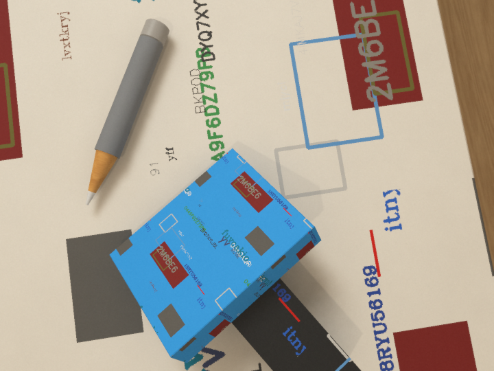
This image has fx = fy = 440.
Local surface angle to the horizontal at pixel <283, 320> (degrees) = 0
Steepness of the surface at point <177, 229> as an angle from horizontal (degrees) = 31
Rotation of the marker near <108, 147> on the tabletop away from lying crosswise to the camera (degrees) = 71
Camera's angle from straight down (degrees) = 7
